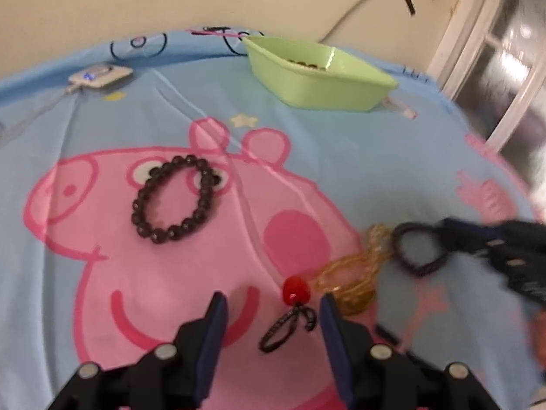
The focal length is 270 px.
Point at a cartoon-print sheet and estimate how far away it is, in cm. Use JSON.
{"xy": [50, 311], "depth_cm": 10.2}
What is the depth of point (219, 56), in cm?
31.9
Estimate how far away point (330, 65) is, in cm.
35.7
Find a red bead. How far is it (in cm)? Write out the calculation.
Location: (295, 290)
Opposite edges: (295, 275), (297, 305)
Size in the image = sqrt((297 - 295)^2 + (305 - 275)^2) = 30 px
Physical size ≈ 1.5 cm
Depth = focal length * physical size / size in the image = 270 * 1.5 / 30 = 13.5 cm
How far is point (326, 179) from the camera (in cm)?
20.1
